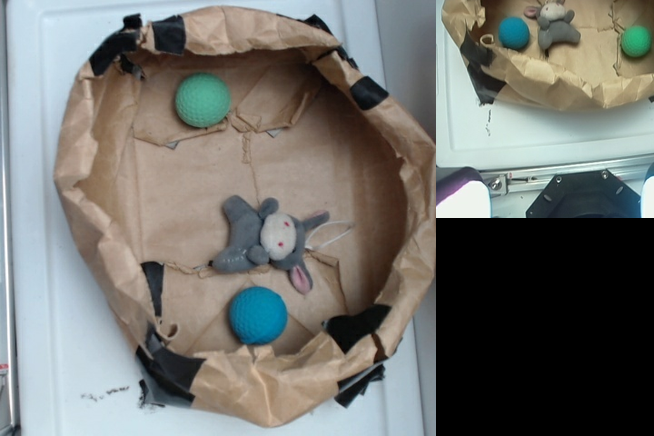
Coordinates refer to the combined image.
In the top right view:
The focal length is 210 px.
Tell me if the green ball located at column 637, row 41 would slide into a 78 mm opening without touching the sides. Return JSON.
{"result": true}
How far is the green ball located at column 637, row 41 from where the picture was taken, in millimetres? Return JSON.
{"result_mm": 263}
